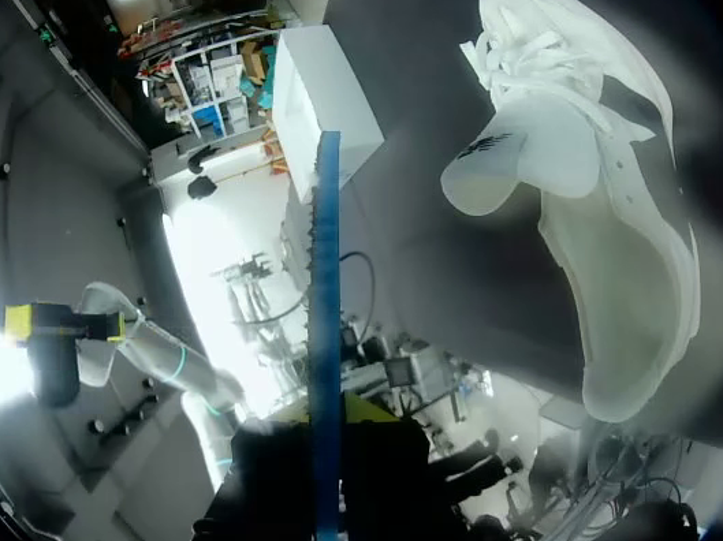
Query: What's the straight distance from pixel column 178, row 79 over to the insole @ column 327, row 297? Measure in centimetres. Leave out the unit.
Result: 386.7
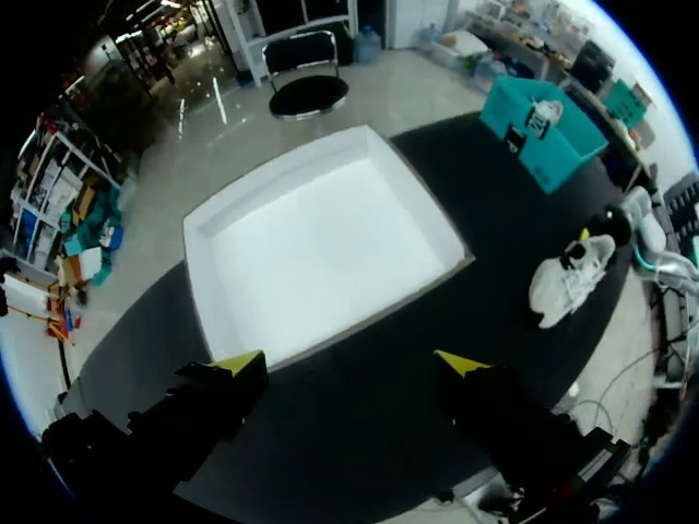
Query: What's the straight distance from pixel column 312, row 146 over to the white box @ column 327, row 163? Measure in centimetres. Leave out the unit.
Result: 6.1
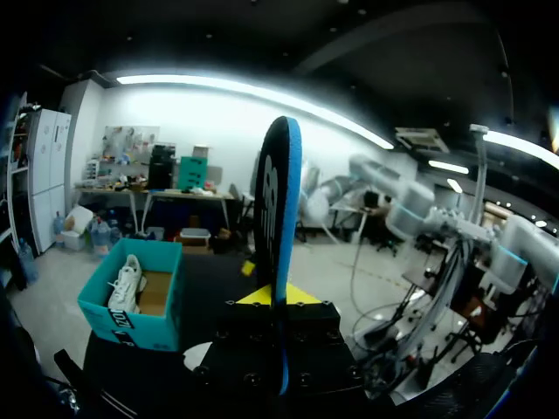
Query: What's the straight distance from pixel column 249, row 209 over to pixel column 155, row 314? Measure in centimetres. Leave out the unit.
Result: 278.2
